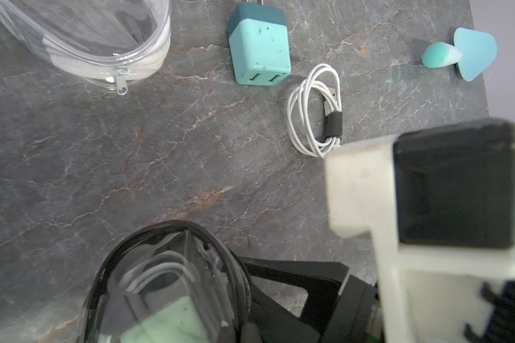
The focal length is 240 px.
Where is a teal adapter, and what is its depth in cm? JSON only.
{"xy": [258, 32], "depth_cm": 17.2}
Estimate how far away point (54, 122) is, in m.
0.139
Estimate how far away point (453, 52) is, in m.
0.297
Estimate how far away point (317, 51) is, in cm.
23.5
